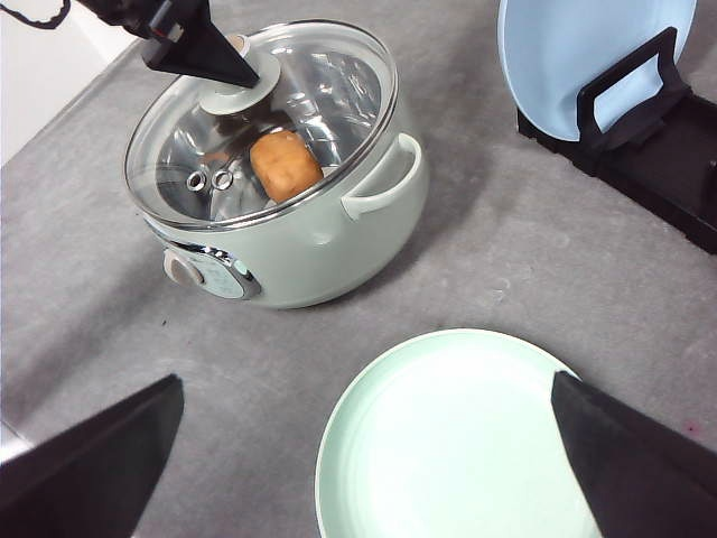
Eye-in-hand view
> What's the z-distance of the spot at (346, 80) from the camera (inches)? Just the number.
19
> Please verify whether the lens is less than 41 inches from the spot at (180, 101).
Yes.
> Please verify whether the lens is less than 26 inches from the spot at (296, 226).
Yes.
